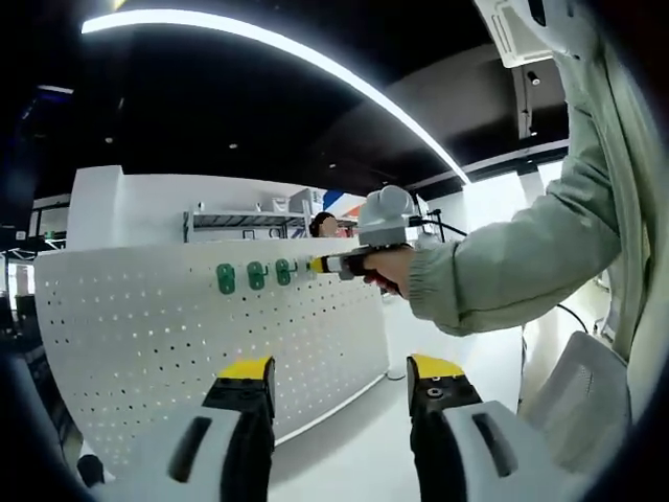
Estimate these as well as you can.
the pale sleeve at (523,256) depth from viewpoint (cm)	15.0
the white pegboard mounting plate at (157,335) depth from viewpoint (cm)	20.5
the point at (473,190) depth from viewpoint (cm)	484.7
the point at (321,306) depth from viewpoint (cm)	41.4
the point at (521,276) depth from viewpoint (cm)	15.0
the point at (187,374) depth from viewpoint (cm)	22.2
